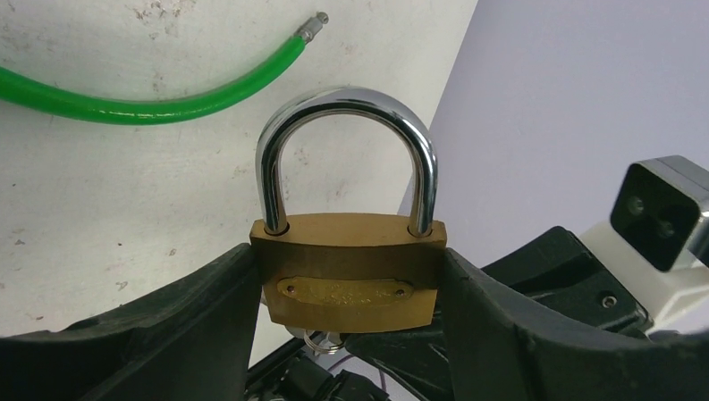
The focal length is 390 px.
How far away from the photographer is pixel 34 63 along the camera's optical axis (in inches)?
6.38

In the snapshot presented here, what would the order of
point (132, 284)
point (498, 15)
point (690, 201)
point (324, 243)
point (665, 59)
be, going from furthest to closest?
point (498, 15)
point (665, 59)
point (132, 284)
point (690, 201)
point (324, 243)

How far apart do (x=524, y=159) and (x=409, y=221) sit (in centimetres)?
60.2

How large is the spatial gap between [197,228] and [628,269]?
0.266 meters

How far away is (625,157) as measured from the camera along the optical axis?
59.8 cm

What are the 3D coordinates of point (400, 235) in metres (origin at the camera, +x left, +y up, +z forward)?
(-0.015, -0.012, 0.128)

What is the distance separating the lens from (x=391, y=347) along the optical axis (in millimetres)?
167

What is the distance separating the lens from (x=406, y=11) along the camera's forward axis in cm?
41.9

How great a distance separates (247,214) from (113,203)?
11.9 cm

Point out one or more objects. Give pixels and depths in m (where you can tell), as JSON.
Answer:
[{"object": "closed silver shackle", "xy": [342, 106], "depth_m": 0.110}, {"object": "key ring", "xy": [323, 340]}, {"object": "brass padlock", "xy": [350, 276], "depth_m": 0.129}]

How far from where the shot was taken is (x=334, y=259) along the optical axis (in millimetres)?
125

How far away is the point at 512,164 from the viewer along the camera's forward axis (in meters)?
0.670

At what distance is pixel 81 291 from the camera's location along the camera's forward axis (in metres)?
0.223

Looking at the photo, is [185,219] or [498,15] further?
[498,15]

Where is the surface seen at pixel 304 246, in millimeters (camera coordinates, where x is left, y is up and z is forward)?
(16, -15, 124)

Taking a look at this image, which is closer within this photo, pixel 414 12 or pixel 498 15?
pixel 414 12

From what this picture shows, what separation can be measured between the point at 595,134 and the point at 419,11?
370 millimetres

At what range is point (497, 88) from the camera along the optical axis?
666 millimetres
